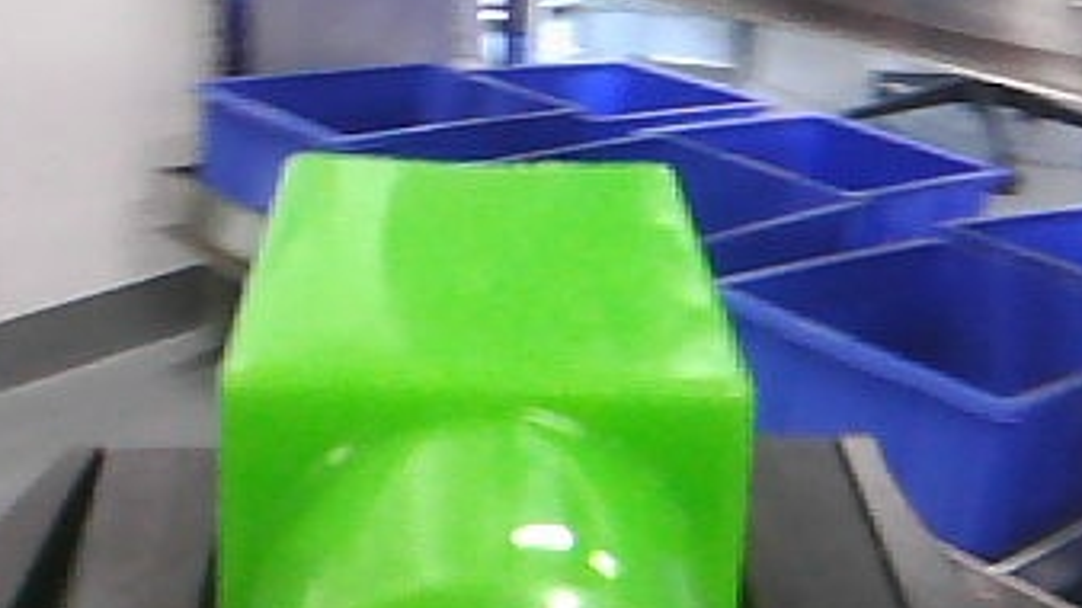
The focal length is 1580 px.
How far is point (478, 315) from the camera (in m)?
0.09
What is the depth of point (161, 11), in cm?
256.7
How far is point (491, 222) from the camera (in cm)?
10.6
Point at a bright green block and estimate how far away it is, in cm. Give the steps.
Pixel: (488, 408)
Opposite edges: (222, 545), (741, 545)
Size in the image = 741 - 222 = 519 px
Actual size ≈ 2.9 cm
Distance from the camera = focal length * actual size / size in the image = 1580 * 2.9 / 519 = 8.8 cm
